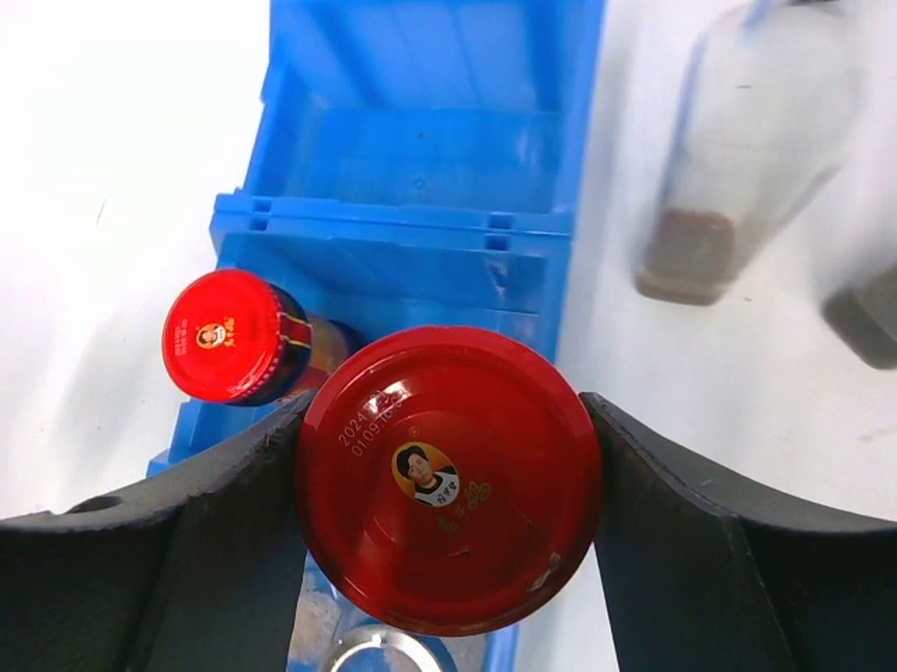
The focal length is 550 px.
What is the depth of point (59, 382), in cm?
44.8
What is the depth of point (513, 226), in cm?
26.6
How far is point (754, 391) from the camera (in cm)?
32.9
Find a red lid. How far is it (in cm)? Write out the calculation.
Location: (450, 458)
Edge pixels: (448, 328), (448, 634)
Apparent size = 634 - 328 = 306 px
Real size ~ 6.3 cm
Depth = focal length * real size / apparent size = 550 * 6.3 / 306 = 11.3 cm
